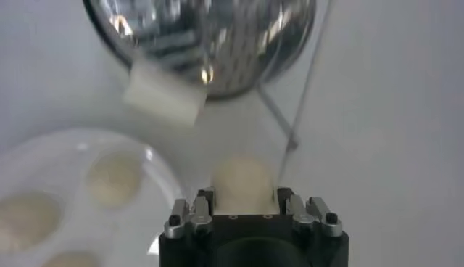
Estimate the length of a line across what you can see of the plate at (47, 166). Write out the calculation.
Actual size: about 19.9 cm
Opposite edges: (91, 129), (91, 251)
Size in the image = 251 - 129 = 122 px
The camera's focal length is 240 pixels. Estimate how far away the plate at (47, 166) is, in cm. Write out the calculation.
Depth = focal length * actual size / size in the image = 240 * 19.9 / 122 = 39.1 cm
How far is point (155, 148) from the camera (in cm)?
43.9
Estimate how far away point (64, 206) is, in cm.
37.4
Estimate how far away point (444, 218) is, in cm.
71.5
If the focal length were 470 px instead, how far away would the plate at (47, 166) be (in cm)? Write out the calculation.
Depth = focal length * actual size / size in the image = 470 * 19.9 / 122 = 76.7 cm
